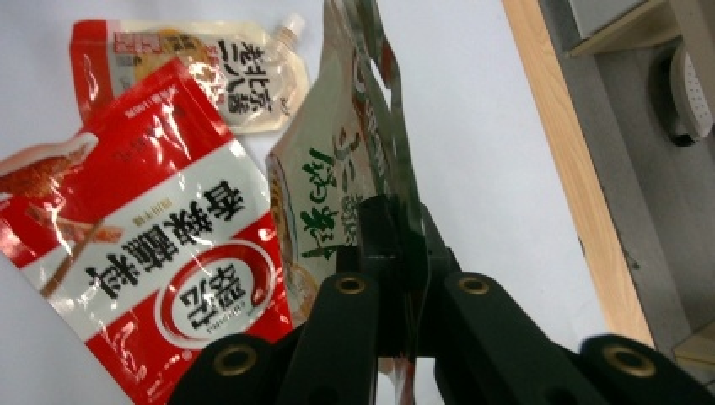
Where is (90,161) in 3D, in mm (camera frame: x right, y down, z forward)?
(-170, -26, 232)

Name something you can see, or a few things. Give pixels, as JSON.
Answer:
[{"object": "pouch", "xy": [338, 193]}]

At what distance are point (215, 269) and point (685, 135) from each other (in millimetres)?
1913

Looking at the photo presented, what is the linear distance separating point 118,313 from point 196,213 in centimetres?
8.0

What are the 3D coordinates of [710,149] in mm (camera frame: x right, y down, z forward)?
(1538, -229, 1583)

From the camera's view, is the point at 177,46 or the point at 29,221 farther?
the point at 177,46

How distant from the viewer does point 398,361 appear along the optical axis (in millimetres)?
83

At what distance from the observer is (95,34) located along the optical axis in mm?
252

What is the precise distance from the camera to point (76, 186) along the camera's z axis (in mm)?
228

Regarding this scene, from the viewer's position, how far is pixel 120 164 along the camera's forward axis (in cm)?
23.6

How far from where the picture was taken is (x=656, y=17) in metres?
1.225

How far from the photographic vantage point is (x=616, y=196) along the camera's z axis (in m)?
1.335

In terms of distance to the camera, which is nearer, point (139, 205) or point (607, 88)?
point (139, 205)

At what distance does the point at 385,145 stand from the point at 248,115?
0.220 meters

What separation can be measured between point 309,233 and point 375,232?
0.287ft

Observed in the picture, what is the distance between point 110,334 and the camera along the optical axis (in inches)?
9.19

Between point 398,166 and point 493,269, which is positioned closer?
point 398,166

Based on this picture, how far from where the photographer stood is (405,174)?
0.086 m
